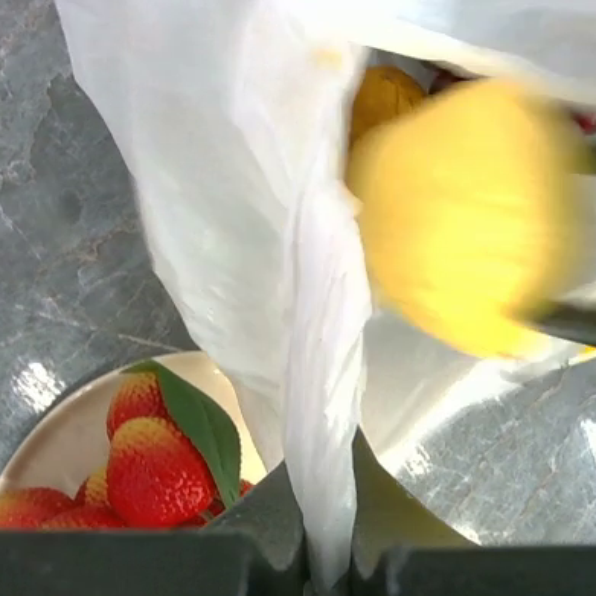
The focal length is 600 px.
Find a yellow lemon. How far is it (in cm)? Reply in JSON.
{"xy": [462, 183], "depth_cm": 16.1}
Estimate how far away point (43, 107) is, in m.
0.259
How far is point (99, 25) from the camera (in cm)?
24.9
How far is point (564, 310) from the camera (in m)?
0.162
